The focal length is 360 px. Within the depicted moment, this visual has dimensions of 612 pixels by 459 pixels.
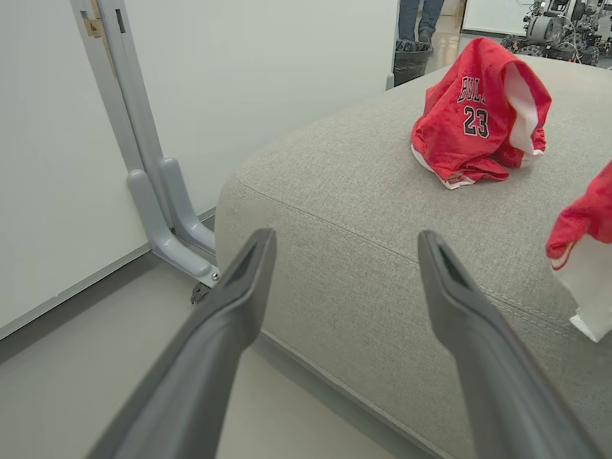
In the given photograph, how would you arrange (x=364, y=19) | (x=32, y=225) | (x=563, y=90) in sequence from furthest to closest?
(x=364, y=19) > (x=563, y=90) > (x=32, y=225)

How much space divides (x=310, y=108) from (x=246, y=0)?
1.095ft

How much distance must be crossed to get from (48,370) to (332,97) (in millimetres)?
926

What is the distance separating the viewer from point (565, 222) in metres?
0.194

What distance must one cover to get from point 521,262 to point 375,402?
237mm

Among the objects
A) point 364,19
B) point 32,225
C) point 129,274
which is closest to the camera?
point 32,225

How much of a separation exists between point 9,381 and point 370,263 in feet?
2.097

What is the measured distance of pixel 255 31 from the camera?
76.3 centimetres

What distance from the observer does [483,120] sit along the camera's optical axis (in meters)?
0.356

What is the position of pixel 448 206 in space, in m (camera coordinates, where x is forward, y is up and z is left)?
(0.348, 0.024, -0.145)

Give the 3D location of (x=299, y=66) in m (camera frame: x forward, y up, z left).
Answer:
(0.906, 0.420, 0.014)

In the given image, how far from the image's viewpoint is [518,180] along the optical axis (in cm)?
36.8

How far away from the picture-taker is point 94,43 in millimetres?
556

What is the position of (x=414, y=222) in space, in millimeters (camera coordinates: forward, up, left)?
(343, 6, -107)

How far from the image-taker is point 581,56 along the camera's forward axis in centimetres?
203.9

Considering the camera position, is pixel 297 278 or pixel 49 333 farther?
pixel 49 333

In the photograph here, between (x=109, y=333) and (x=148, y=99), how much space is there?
42.6cm

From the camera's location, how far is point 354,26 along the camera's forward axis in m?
1.015

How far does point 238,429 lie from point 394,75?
1.242 meters

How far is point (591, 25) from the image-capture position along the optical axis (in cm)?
213.4

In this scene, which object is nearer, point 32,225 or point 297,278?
point 297,278

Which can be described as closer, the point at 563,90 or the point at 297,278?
the point at 297,278

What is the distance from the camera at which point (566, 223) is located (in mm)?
193
